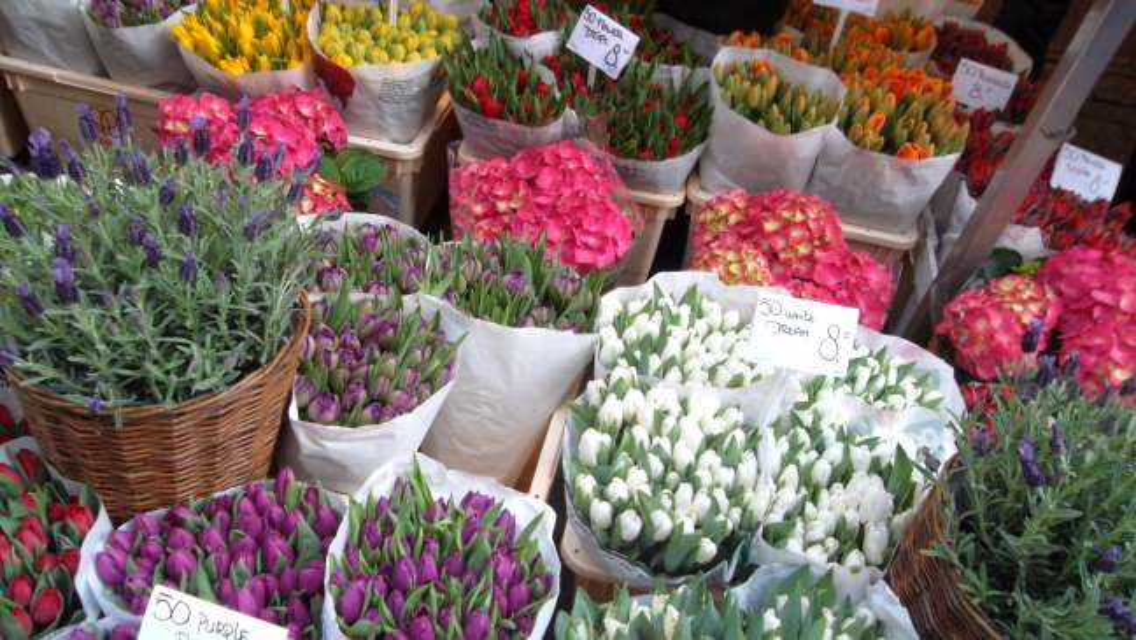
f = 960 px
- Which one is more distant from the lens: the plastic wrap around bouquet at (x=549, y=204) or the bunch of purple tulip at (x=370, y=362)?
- The plastic wrap around bouquet.
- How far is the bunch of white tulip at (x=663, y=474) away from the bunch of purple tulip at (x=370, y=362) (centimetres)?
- 38 cm.
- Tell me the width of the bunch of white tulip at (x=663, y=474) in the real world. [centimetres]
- 25 cm.
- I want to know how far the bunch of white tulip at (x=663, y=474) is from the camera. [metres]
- 1.12 m.
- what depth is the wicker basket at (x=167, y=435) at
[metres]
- 0.97 m.
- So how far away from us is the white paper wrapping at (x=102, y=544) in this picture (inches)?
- 40 in.
